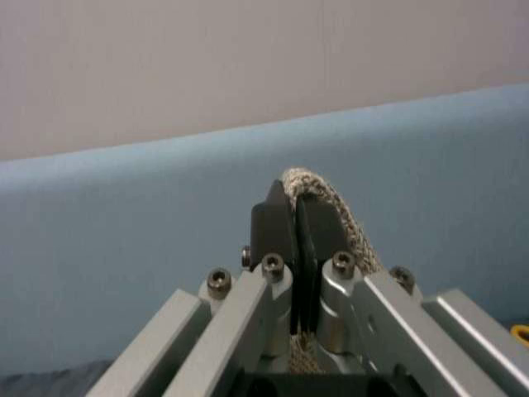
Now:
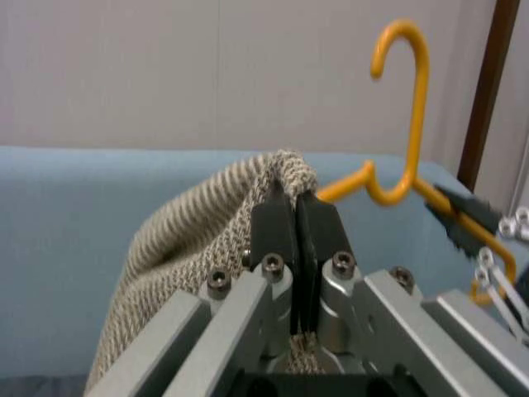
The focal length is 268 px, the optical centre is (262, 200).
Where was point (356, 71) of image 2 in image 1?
out of view
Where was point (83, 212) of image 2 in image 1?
[205, 195]
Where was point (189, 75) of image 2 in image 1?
[293, 35]
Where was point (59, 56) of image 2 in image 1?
[169, 46]
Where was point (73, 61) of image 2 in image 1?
[181, 48]
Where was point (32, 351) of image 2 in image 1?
hidden
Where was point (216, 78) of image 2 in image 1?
[323, 31]
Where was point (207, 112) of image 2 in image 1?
[313, 72]
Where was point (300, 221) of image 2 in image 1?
on the gripper
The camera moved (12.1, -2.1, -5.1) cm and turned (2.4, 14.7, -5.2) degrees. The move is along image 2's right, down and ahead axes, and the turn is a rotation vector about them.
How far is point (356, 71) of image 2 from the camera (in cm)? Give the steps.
Same point in image 1: out of view, so can't triangulate
Depth ≈ 77.1 cm
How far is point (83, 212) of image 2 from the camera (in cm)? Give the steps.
Same point in image 1: (205, 195)
Lens distortion: small
With the camera's turn undone = (205, 195) rotated by (-2.4, -14.7, 5.2) degrees = (128, 197)
Disparity in x = 128 - 83 = 45 px
Pixels from centre = 128 - 262 = -134 px
Depth = (focal length × move right - pixels from centre × move ahead) / disparity = (268 × 12.1 - (-134) × (-5.1)) / 45 = (3242.8 - 683.4) / 45 = 2559.4 / 45 = 56.9 cm
